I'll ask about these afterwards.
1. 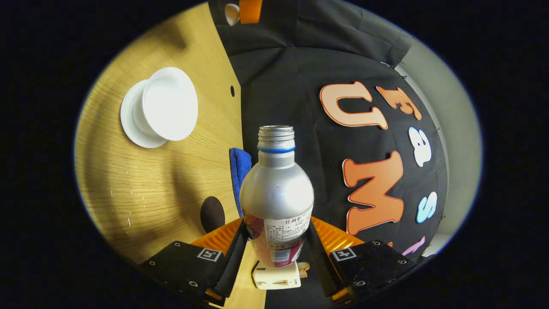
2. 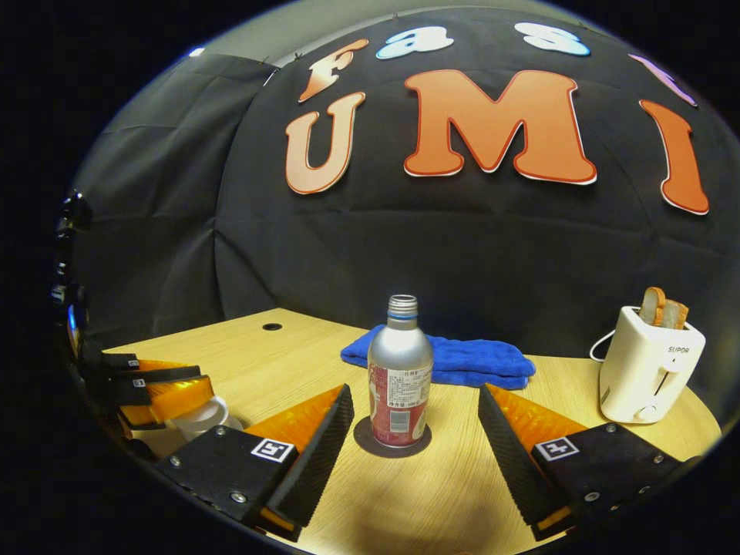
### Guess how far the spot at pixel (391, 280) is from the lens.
About 56.4 centimetres

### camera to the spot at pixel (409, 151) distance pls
About 46.4 centimetres

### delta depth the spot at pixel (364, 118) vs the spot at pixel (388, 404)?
About 29.9 centimetres

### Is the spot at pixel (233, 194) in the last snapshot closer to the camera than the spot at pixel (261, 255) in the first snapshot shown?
No

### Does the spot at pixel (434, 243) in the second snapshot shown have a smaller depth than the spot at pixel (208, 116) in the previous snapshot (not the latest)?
No

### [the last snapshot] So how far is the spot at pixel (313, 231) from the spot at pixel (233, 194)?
About 60.2 centimetres

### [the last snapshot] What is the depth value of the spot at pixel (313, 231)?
About 66.9 centimetres

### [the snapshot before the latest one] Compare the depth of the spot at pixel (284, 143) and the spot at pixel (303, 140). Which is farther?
The spot at pixel (303, 140)

